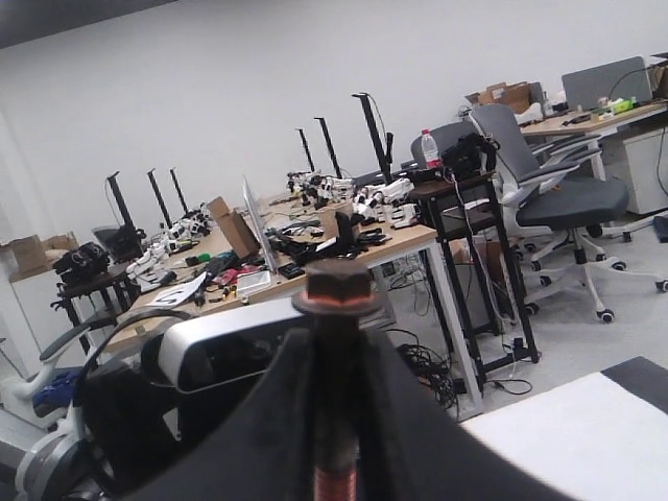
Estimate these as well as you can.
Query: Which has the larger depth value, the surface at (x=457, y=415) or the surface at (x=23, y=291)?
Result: The surface at (x=23, y=291) is more distant.
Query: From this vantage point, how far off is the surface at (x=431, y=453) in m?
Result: It's 0.07 metres away.
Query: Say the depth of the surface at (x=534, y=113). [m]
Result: Approximately 4.33 metres.
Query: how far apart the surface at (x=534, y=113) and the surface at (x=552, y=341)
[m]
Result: Close to 2.60 metres.
